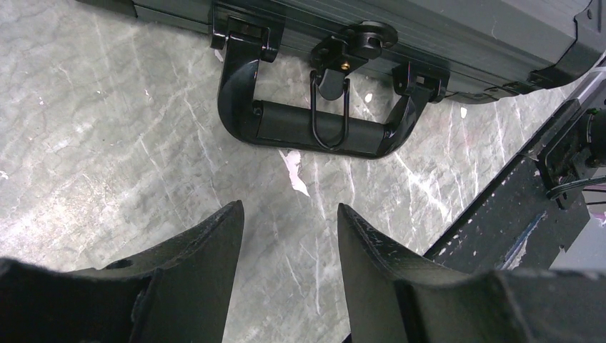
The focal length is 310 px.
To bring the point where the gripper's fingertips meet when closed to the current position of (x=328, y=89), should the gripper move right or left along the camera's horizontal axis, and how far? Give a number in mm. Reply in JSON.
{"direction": "right", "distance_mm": 22}

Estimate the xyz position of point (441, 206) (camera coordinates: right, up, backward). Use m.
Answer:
(0.120, -0.028, -0.265)

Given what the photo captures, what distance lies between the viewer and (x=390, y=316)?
63mm

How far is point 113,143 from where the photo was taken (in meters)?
0.16

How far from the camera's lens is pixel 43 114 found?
15.2 centimetres

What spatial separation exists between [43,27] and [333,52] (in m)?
0.15

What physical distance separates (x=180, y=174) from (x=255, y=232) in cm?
5.8

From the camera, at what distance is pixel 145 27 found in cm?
17.2

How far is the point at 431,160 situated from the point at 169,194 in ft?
0.68

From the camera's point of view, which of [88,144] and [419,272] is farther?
[88,144]

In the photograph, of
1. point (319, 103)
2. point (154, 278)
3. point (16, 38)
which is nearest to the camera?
point (154, 278)

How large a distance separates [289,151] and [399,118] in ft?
0.26

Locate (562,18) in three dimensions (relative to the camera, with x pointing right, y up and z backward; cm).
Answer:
(14.5, 8.6, -17.0)

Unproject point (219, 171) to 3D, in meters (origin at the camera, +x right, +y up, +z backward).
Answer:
(-0.050, 0.001, -0.187)

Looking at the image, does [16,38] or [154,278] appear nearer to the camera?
[154,278]

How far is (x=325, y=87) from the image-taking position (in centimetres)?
19.3

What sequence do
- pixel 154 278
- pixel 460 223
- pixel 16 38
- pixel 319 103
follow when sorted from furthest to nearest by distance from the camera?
1. pixel 460 223
2. pixel 319 103
3. pixel 16 38
4. pixel 154 278

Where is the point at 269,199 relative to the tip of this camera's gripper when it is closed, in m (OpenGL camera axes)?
(-0.015, 0.001, -0.051)

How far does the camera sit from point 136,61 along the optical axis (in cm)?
17.0

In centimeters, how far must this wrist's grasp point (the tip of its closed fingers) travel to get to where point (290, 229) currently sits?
6.0

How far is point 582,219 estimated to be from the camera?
355 mm

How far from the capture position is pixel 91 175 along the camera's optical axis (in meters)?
0.16

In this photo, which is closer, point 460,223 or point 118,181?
point 118,181

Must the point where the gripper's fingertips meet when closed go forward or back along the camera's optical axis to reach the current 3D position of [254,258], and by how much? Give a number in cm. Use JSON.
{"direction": "forward", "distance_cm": 4.6}

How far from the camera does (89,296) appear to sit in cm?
4.6

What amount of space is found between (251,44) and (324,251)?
0.14m

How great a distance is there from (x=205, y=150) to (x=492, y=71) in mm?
191
